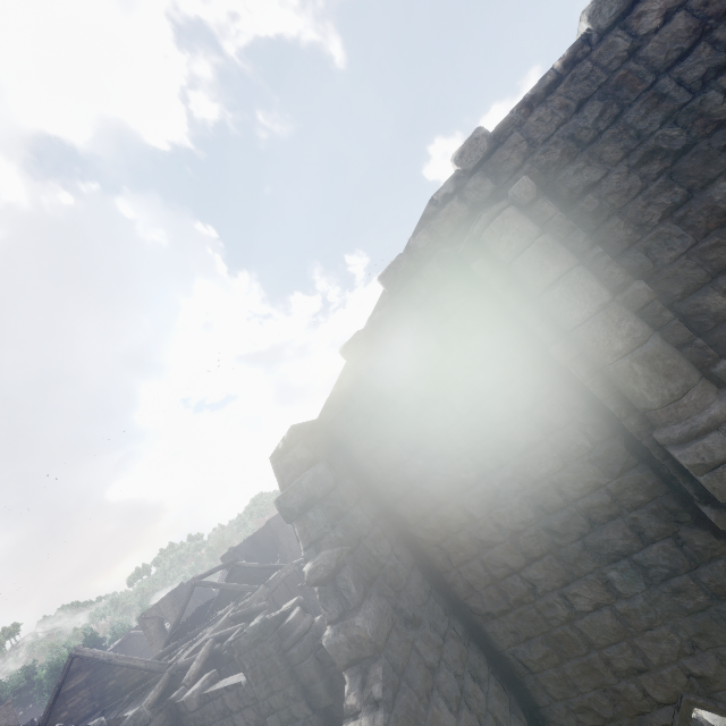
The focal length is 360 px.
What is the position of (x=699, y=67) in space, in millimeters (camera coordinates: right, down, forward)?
(4155, -3651, 4484)

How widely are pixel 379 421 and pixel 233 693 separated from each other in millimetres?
8111

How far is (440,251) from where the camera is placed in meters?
5.96

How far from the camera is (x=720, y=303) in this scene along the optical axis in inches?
179

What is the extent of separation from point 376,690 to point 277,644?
14.8 ft

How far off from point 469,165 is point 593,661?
7768 millimetres

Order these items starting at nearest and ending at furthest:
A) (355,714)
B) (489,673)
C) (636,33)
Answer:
(355,714) < (636,33) < (489,673)

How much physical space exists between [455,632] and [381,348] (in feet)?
15.7

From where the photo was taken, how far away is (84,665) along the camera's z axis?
58.8ft

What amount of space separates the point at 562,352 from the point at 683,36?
4139mm

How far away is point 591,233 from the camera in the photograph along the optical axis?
507 centimetres

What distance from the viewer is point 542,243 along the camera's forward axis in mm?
4816

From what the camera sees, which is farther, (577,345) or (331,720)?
(331,720)

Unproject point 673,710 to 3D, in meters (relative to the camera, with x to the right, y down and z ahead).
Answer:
(4.34, 4.86, 5.07)

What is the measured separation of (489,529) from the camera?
5945mm

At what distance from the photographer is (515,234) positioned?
495cm

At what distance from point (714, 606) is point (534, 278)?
494cm

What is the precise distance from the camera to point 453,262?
5.89 metres

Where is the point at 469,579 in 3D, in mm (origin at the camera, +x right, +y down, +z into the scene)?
(1796, 3660, 6148)

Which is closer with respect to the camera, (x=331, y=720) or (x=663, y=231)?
(x=663, y=231)

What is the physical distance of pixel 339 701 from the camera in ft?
24.5

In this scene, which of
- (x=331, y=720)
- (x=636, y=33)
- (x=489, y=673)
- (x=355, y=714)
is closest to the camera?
(x=355, y=714)

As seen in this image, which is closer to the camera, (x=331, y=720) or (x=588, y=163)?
(x=588, y=163)
